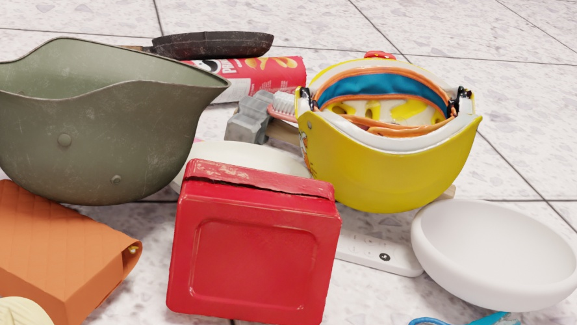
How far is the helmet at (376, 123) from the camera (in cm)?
72.9
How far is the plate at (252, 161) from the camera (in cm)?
72.6
